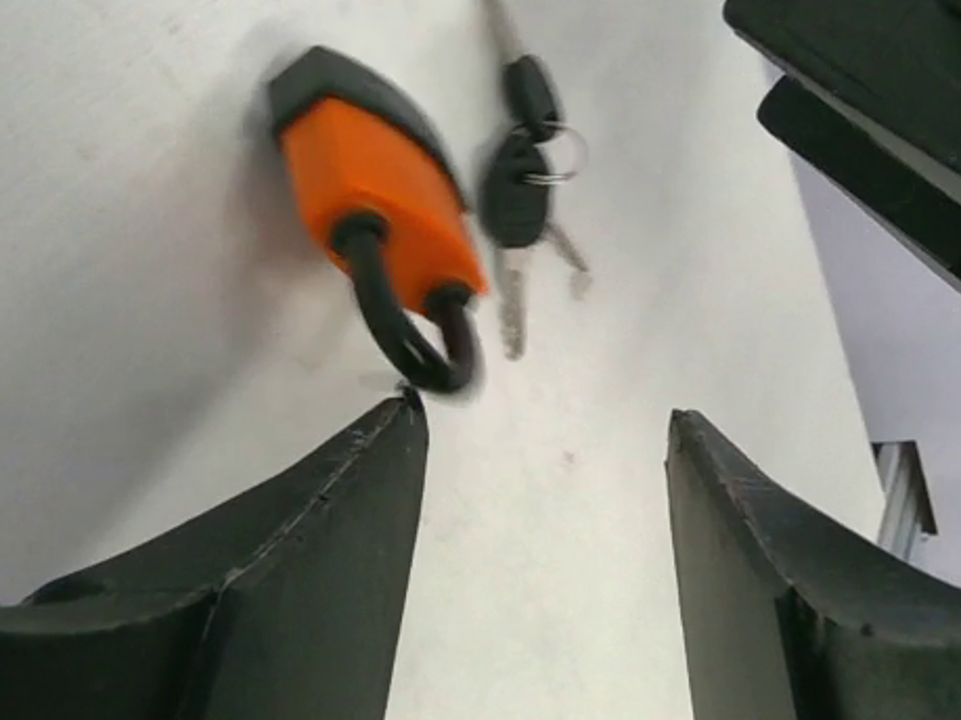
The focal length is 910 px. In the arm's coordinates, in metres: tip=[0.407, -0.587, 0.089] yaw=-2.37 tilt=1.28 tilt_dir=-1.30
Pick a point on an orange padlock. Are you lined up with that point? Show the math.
Orange padlock: at (373, 185)
Going straight down, the gripper lands at: (282, 419)
Gap right in the picture ≈ -0.011 m, ignoring height (the point only appears right of the landing spot because of the viewpoint)
Gap up in the picture ≈ 0.042 m
Picture right, in the arm's axes = (cos(yaw), sin(yaw)) = (cos(-2.37), sin(-2.37)) = (-0.717, -0.697)
Picture up, in the arm's axes = (-sin(yaw), cos(yaw)) = (0.697, -0.717)
Move = gap right × picture right + gap up × picture up = -0.011 × (-0.717, -0.697) + 0.042 × (0.697, -0.717) = (0.037, -0.022) m
Target = tip + move = (0.407, -0.587) + (0.037, -0.022) = (0.444, -0.609) m
Distance to move = √(0.037² + (-0.022)²) = 0.043 m
Lined up (within 0.02 m)? 0.043 ≥ 0.02, so no
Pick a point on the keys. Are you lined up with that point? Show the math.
Keys: at (522, 185)
Going straight down, the gripper lands at: (282, 419)
Gap right in the picture ≈ 0.067 m
Gap up in the picture ≈ 0.063 m
Picture right, in the arm's axes = (cos(yaw), sin(yaw)) = (cos(-2.37), sin(-2.37)) = (-0.717, -0.697)
Picture up, in the arm's axes = (-sin(yaw), cos(yaw)) = (0.697, -0.717)
Move = gap right × picture right + gap up × picture up = 0.067 × (-0.717, -0.697) + 0.063 × (0.697, -0.717) = (-0.004, -0.092) m
Target = tip + move = (0.407, -0.587) + (-0.004, -0.092) = (0.403, -0.679) m
Distance to move = √((-0.004)² + (-0.092)²) = 0.092 m
Lined up (within 0.02 m)? 0.092 ≥ 0.02, so no
